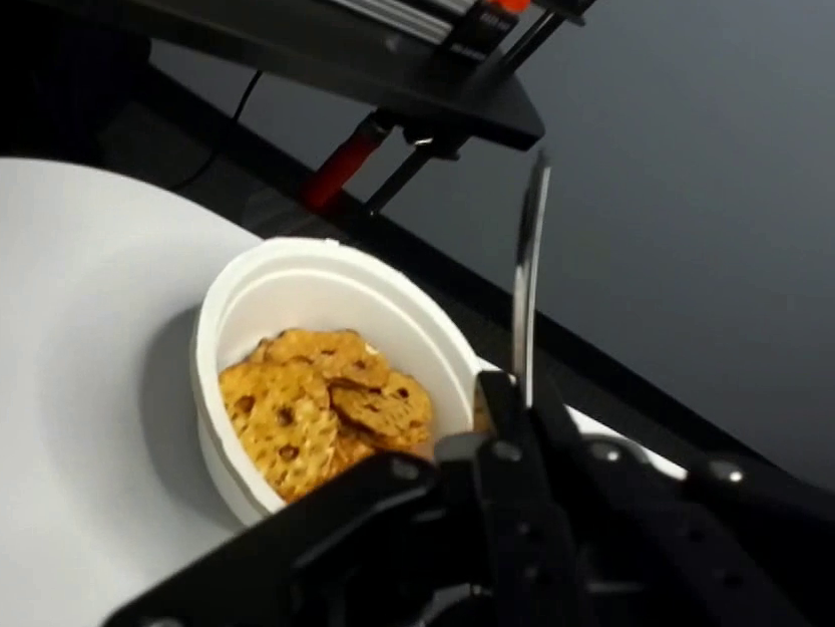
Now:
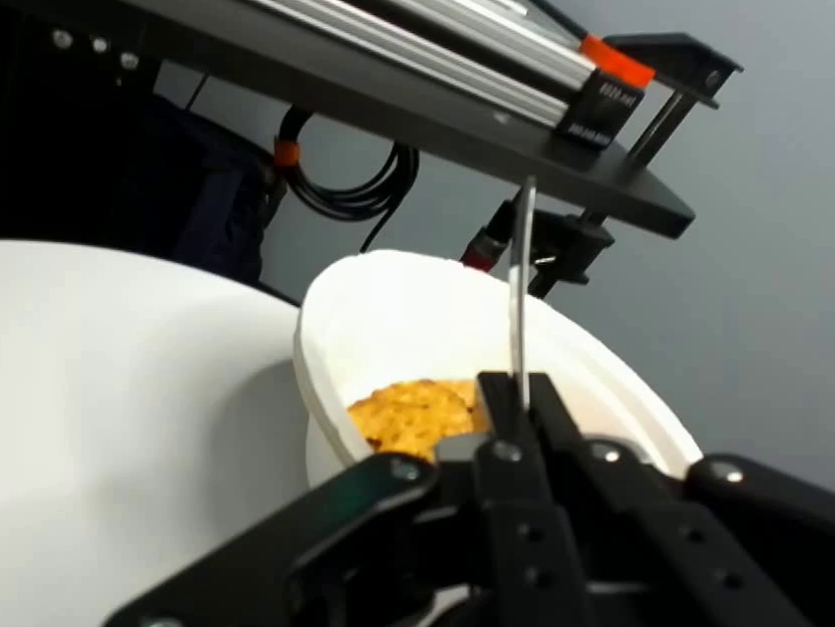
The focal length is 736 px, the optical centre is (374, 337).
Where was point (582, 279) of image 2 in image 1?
[454, 156]
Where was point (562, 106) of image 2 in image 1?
[447, 28]
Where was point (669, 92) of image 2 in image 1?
[541, 12]
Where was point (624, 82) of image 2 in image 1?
[503, 10]
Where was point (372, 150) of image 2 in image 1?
out of view
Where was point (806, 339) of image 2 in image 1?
[659, 172]
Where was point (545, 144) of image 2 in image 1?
[423, 68]
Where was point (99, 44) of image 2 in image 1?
out of view
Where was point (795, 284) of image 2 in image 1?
[660, 120]
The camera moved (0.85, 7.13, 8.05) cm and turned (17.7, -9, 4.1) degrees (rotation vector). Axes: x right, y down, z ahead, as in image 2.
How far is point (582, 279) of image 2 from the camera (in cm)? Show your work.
In image 1: (454, 156)
Lens distortion: small
Corrected for the turn = (454, 156) rotated by (-17.7, 9, -4.1) degrees = (566, 376)
Shift in y = 376 - 279 = 97 px
Pixels from centre = 376 - 337 = 39 px
Depth = (focal length × move down - pixels from centre × move ahead) / shift = (736 × 7.13 - 39 × 8.05) / 97 = (5247.68 - 313.95) / 97 = 4933.73 / 97 = 50.9 cm
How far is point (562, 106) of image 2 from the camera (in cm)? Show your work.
In image 1: (447, 28)
Lens distortion: small
Corrected for the turn = (447, 28) rotated by (-17.7, 9, -4.1) degrees = (544, 259)
Shift in y = 259 - 106 = 153 px
Pixels from centre = 259 - 337 = -78 px
Depth = (focal length × move down - pixels from centre × move ahead) / shift = (736 × 7.13 - (-78) × 8.05) / 153 = (5247.68 - (-627.9)) / 153 = 5875.58 / 153 = 38.4 cm
